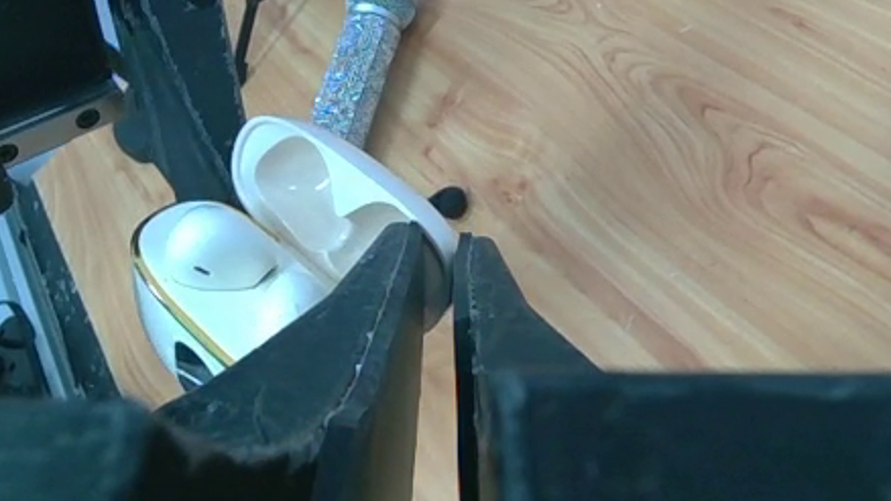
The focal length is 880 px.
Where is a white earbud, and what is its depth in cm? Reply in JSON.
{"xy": [222, 253], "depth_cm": 14.8}
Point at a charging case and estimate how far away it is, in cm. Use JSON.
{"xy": [320, 196], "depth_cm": 15.7}
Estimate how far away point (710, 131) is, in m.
0.458
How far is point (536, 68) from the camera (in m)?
0.542
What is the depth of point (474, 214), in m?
0.507
